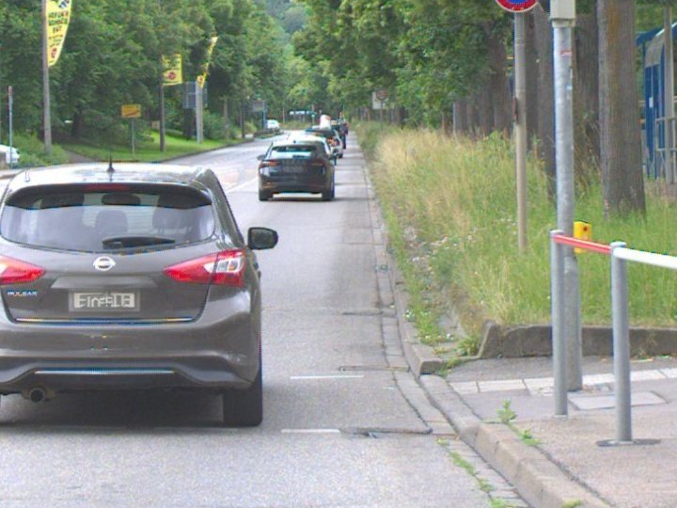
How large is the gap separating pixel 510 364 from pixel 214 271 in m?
5.19

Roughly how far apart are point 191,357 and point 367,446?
3.98 ft

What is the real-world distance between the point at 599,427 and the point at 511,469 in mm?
1000

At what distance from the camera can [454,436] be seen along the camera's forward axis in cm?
1850

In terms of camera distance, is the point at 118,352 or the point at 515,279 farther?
the point at 515,279

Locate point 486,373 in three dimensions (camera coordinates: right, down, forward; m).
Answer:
(1.02, 0.82, 22.37)

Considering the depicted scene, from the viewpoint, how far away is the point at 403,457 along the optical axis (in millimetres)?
17172

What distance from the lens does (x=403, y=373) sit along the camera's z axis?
23717 millimetres

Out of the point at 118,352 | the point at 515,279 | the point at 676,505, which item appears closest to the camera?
the point at 676,505

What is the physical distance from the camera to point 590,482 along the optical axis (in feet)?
48.5

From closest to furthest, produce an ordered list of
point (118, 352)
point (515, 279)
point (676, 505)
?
point (676, 505) < point (118, 352) < point (515, 279)

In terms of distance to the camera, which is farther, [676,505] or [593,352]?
[593,352]

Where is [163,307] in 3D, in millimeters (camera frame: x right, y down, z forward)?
(-945, 286, 17333)

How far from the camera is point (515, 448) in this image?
16.8 meters

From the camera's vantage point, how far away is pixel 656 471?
15.0 m

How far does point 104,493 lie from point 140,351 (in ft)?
7.15

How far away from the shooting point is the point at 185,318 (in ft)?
57.1

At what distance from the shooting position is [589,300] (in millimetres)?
20071

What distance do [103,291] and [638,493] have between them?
425cm

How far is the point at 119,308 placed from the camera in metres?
17.4

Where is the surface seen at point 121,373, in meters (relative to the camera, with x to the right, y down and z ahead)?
(-1.16, 0.64, 17.26)

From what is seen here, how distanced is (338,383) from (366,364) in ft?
7.21
